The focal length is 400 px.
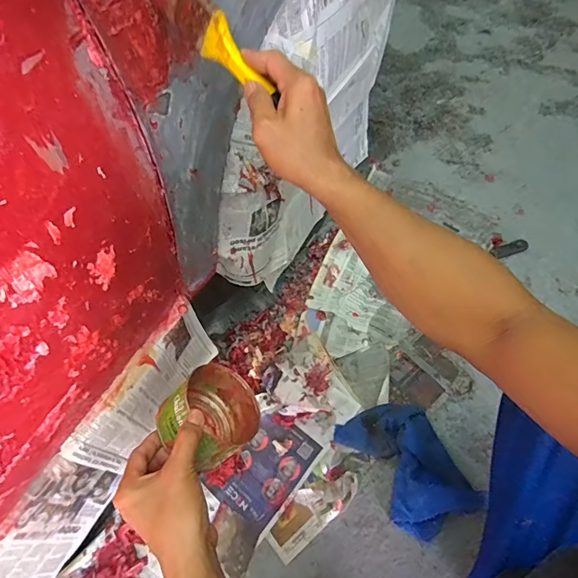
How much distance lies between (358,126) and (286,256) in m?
0.43

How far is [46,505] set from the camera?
58.5 centimetres

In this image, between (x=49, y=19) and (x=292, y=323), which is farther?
(x=292, y=323)

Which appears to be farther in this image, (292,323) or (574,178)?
(574,178)

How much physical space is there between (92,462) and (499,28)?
2081 millimetres

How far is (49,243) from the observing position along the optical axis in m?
0.41

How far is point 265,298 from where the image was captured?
1.04 m

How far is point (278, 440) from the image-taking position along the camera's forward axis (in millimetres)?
856

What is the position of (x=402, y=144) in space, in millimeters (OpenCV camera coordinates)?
(374, -474, 1317)

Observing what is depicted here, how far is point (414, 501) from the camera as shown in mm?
742

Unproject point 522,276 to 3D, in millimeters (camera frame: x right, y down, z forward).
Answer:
(605, -34, 1039)

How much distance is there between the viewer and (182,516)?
1.134 ft

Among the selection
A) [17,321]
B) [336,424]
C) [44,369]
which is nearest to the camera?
[17,321]

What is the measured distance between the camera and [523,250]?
105.4 cm

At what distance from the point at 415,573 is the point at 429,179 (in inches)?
39.93

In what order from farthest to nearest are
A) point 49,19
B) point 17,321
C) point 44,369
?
point 44,369, point 17,321, point 49,19

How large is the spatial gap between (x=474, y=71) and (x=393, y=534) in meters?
1.57

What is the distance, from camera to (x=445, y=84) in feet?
4.83

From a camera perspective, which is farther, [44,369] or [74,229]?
[44,369]

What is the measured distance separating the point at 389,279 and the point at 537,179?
1086 mm

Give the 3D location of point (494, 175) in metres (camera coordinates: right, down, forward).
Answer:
(0.624, -0.347, 1.220)

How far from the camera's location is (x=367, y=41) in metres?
0.89

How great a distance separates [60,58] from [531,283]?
1061mm
